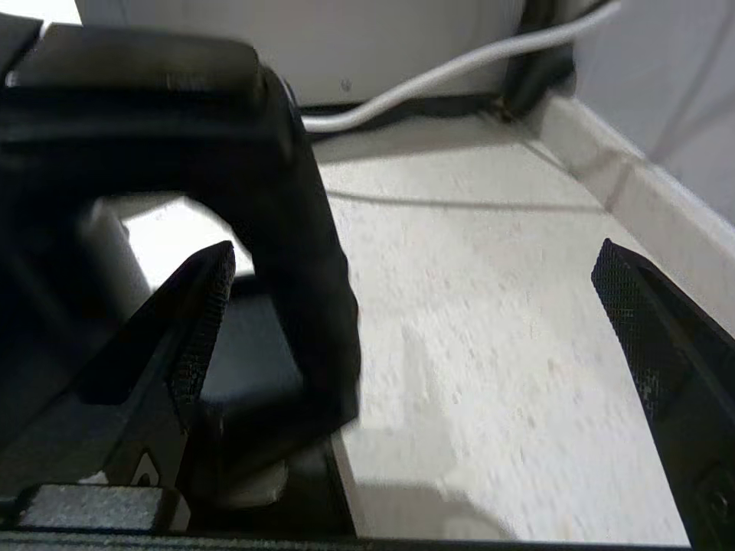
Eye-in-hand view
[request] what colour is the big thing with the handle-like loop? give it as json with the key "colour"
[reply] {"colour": "black"}
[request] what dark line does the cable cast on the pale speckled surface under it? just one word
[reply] shadow
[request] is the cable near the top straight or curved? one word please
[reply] curved
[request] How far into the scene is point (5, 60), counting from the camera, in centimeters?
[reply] 7.5 cm
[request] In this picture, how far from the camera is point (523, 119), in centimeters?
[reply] 48.6 cm
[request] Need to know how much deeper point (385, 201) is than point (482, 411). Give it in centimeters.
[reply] 12.0 cm
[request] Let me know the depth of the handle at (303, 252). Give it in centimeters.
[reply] 9.9 cm
